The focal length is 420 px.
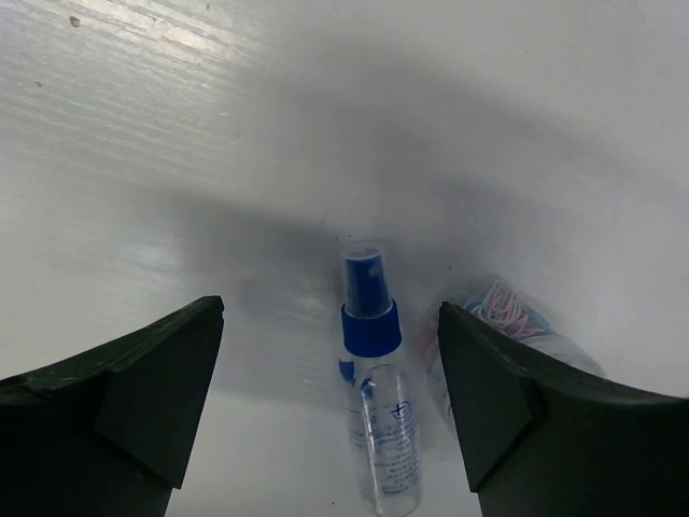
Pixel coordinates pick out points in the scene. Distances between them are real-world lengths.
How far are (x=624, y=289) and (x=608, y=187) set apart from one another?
0.06 m

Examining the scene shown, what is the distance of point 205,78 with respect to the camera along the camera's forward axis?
0.462 ft

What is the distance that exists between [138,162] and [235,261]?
0.05m

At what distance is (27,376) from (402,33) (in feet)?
0.47

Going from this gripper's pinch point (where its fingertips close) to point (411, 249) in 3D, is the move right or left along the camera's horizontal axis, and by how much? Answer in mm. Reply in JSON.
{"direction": "right", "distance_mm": 34}

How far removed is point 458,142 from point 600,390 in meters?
0.11

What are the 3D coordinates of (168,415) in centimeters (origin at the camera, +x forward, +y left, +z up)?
(10.6, 4.4, -3.9)

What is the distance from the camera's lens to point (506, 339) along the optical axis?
105 mm

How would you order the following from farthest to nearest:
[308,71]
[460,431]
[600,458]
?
1. [308,71]
2. [460,431]
3. [600,458]

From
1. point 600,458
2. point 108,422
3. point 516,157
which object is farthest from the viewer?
point 516,157

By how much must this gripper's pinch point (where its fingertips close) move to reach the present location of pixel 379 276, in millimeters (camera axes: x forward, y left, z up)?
(7, -19, 12)

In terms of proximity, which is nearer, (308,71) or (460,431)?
(460,431)

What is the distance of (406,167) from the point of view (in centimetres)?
16.4

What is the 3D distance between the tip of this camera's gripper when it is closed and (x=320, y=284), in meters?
0.03

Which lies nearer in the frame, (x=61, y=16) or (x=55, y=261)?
(x=61, y=16)

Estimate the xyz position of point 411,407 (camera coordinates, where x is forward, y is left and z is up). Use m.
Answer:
(0.180, -0.029, -0.062)

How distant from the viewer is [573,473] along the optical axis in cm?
6.3

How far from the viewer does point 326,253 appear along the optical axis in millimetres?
172

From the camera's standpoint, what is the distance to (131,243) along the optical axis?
15.8cm

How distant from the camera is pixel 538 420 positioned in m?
0.07

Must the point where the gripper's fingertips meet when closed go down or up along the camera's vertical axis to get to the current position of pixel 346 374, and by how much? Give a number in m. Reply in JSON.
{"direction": "down", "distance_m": 0.030}

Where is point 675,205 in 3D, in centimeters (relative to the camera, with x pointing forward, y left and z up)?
(19.0, -15.0, 2.6)

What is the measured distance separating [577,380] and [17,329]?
191 mm

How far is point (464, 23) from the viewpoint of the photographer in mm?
147

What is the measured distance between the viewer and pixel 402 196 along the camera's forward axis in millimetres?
168

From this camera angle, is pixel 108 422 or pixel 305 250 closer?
pixel 108 422

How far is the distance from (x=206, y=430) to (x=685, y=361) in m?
0.25
